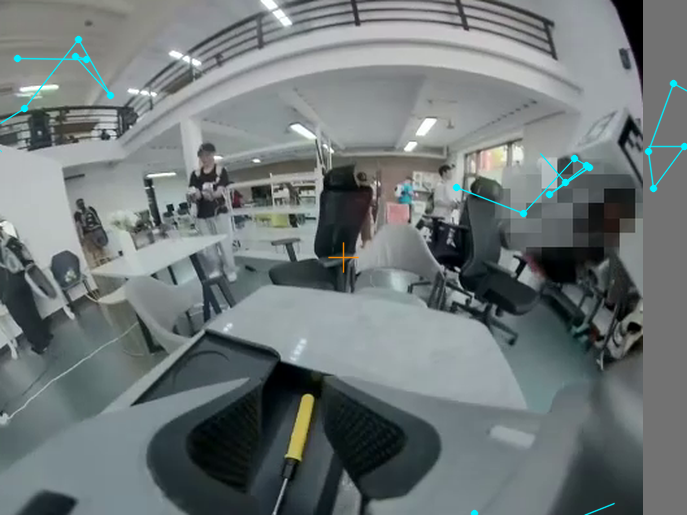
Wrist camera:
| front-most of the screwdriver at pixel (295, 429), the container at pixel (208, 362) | The screwdriver |
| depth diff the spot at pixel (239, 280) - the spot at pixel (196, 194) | 0.70 meters |
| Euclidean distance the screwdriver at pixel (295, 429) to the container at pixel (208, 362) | 0.15 meters |
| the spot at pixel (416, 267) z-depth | 1.13 meters |
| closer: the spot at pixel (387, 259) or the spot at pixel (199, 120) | The spot at pixel (387, 259) |
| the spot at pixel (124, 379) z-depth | 0.82 meters |
